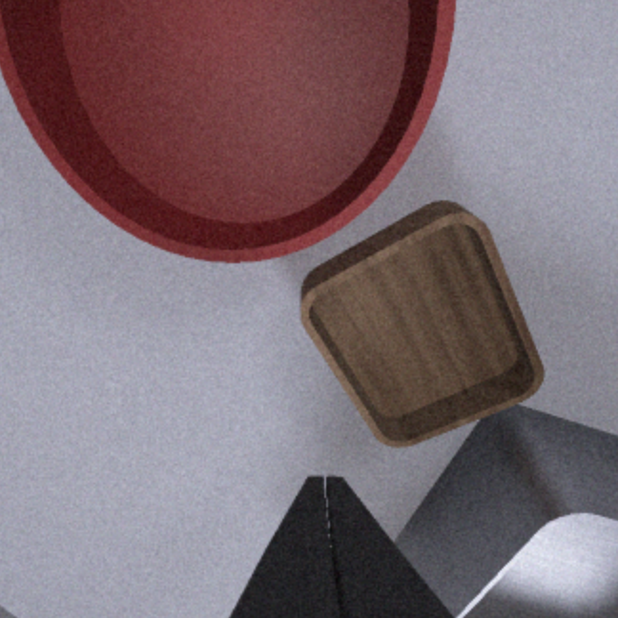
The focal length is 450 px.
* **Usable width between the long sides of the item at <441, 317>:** 53 millimetres
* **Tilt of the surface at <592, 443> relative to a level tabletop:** 90°
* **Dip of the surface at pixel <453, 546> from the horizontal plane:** 90°
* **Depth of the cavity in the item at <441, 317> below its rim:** 15 millimetres
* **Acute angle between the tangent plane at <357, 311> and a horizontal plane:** 0°
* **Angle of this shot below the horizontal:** 66°
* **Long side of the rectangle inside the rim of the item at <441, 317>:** 65 millimetres
